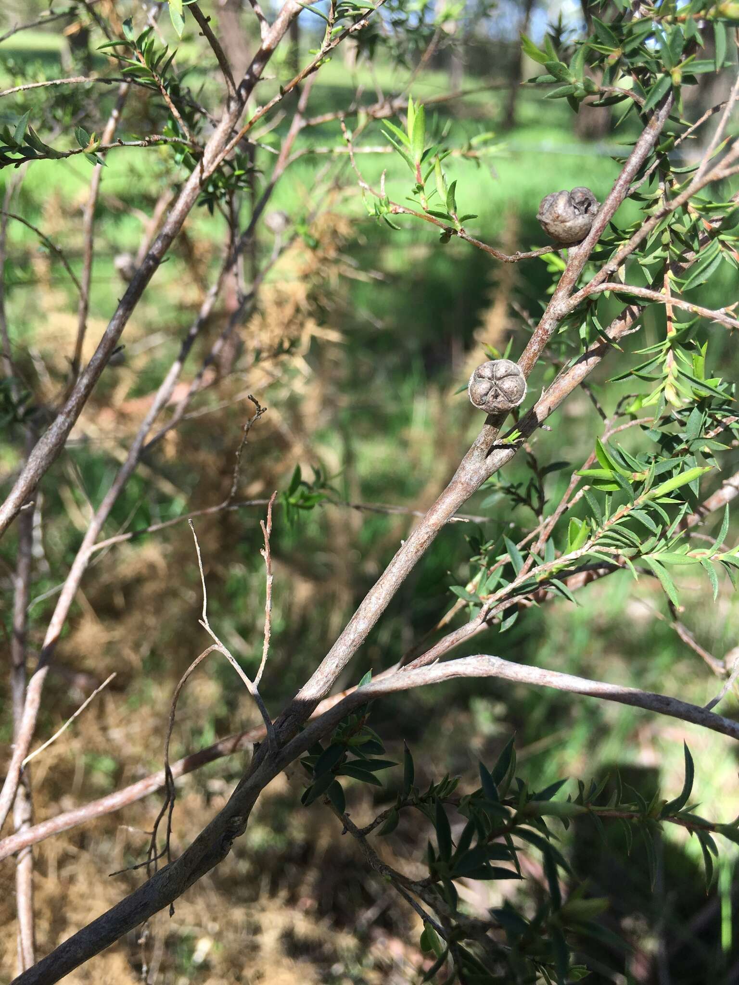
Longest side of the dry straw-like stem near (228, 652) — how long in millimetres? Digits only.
39

